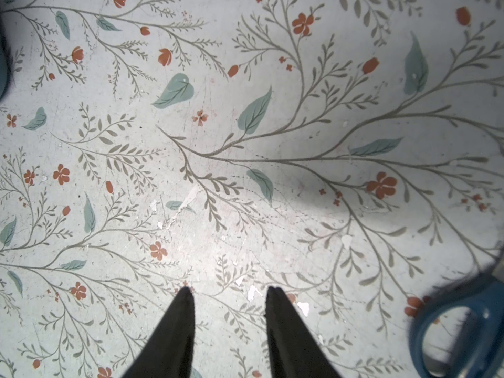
gap fingertips the blue-handled scissors: 0.151 m
